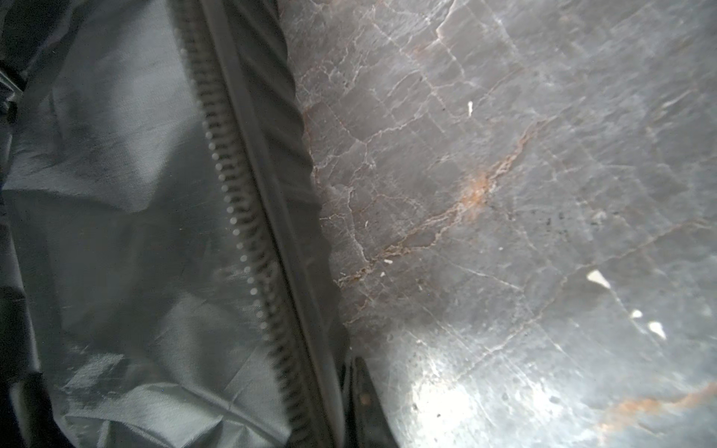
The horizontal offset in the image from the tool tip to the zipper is 0.4 inches left.
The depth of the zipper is 2.5 inches.
